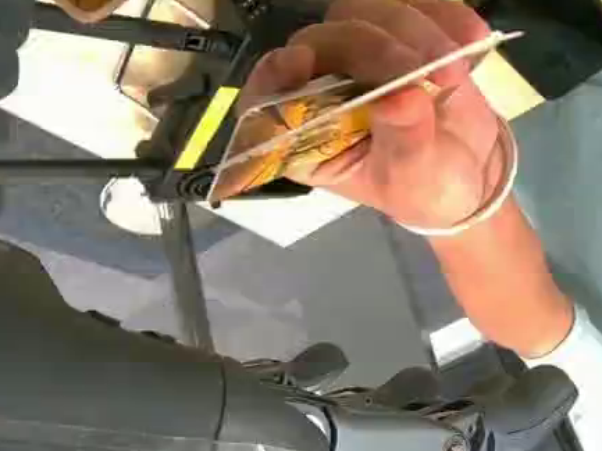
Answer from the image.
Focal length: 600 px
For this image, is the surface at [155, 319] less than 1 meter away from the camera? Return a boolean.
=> false
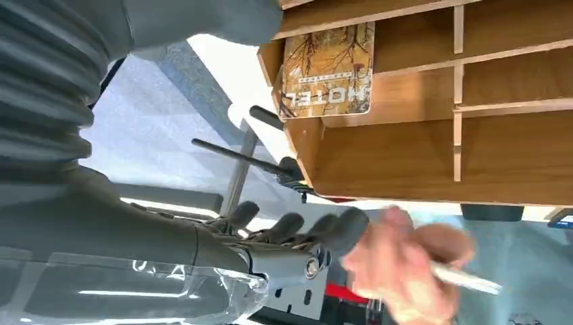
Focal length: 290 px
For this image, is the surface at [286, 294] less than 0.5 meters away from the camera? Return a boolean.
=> false
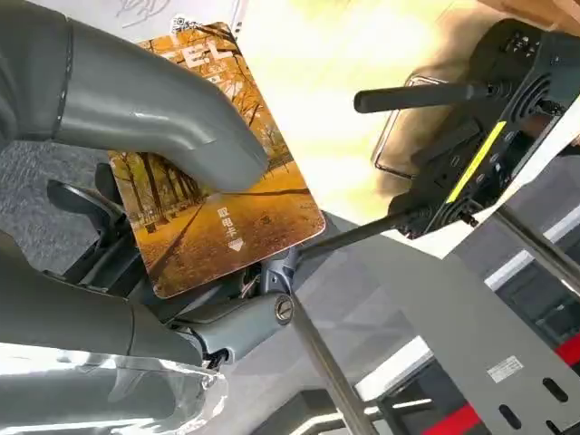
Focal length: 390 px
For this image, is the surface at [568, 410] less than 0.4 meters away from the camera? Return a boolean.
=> false
